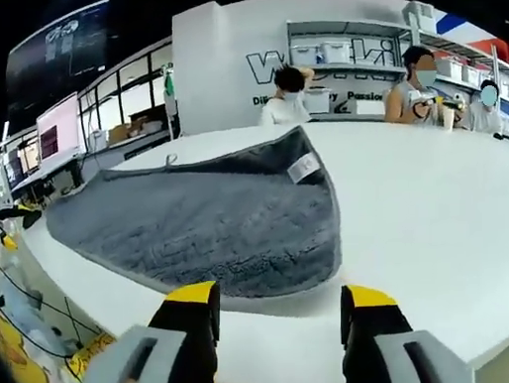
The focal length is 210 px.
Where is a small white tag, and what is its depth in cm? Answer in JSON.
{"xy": [306, 165], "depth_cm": 33.8}
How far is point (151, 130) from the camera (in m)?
2.52
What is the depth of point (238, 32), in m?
2.49
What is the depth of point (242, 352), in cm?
10.7
